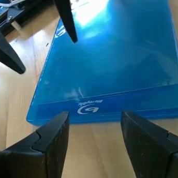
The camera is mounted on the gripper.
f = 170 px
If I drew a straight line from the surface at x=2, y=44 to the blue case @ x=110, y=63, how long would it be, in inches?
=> 3.5 inches
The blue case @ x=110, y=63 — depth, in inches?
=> 5.8 inches
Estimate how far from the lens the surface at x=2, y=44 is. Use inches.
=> 4.8 inches
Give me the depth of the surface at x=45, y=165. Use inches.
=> 2.3 inches
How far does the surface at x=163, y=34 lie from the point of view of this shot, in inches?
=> 5.5 inches
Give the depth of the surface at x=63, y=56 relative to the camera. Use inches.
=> 7.3 inches
